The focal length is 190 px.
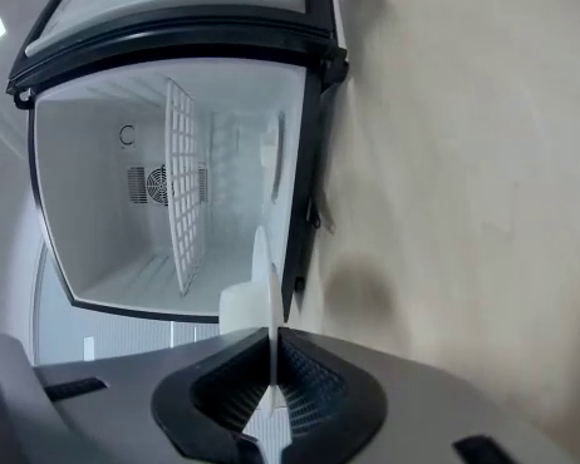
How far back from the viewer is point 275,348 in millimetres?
95

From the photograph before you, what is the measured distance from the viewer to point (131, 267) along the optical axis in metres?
0.357

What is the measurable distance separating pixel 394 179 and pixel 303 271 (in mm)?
241

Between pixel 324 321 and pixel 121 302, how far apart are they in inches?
14.23

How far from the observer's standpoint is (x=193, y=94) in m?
0.253

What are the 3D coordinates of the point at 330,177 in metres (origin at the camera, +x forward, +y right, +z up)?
(0.245, 0.054, 0.072)

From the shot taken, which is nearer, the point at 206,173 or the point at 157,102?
the point at 157,102

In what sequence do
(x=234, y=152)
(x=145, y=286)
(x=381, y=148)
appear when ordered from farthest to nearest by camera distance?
(x=234, y=152) → (x=145, y=286) → (x=381, y=148)

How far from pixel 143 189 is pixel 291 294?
418mm

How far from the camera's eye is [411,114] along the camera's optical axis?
117 mm

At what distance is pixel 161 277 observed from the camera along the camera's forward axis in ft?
1.153

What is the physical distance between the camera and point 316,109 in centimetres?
21.2

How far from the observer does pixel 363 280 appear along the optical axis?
17.9 cm

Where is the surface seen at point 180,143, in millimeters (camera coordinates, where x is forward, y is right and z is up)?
(265, -176, 145)

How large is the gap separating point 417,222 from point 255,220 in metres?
0.386

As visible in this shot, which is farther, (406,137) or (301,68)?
(301,68)

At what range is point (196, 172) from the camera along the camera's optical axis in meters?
0.374

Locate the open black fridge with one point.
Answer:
(103, 156)
